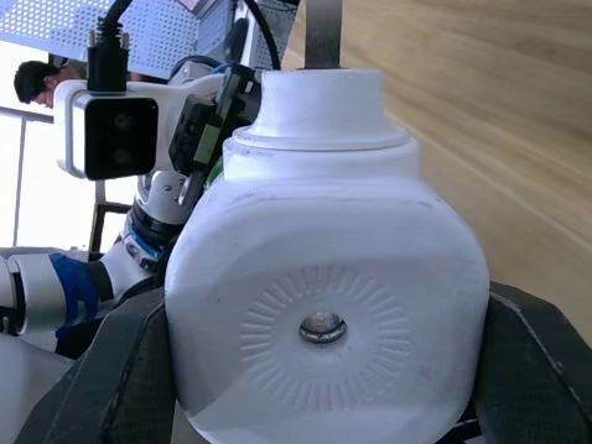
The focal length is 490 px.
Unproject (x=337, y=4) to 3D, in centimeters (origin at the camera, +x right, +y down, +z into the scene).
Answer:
(0.7, -3.9, 8.9)

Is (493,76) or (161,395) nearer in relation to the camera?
(161,395)

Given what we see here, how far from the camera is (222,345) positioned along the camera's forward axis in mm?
83

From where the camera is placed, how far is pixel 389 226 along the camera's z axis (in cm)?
7.7

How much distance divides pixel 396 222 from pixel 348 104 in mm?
21

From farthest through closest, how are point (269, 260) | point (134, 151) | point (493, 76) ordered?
point (493, 76) → point (134, 151) → point (269, 260)

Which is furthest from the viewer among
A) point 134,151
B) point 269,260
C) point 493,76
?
point 493,76

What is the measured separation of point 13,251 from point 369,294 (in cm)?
38.7

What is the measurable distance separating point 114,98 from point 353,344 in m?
0.194

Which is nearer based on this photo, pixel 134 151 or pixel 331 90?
pixel 331 90

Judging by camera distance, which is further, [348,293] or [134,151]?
[134,151]

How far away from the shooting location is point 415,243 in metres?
0.077

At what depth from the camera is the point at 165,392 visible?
8.3cm

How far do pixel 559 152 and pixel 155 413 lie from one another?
302mm

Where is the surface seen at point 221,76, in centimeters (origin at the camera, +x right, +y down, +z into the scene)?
(-4.2, -8.1, 27.2)

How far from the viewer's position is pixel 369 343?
0.085 metres

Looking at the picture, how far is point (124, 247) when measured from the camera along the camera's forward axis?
0.425 metres

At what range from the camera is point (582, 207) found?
0.937 ft

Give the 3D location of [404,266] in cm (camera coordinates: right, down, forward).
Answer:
(1.7, 0.7, 7.9)

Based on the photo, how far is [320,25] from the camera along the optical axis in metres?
0.090

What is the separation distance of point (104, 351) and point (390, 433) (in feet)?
0.183

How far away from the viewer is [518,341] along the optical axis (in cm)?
7.6
